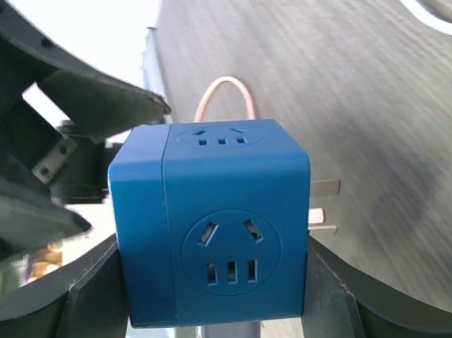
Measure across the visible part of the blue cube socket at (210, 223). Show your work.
Actual span ≈ 5.7 cm
Endpoints: (117, 228), (307, 218)
Apparent span = √((307 − 117)² + (228 − 218)²) = 190 px
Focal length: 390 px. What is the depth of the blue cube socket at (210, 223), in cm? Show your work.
Depth = focal length × actual span / apparent span = 390 × 5.7 / 190 = 11.7 cm
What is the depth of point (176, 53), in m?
0.476
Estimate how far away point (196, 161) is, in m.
0.113
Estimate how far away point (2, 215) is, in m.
0.177
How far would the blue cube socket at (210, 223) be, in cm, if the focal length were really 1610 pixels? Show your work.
Depth = focal length × actual span / apparent span = 1610 × 5.7 / 190 = 48.3 cm
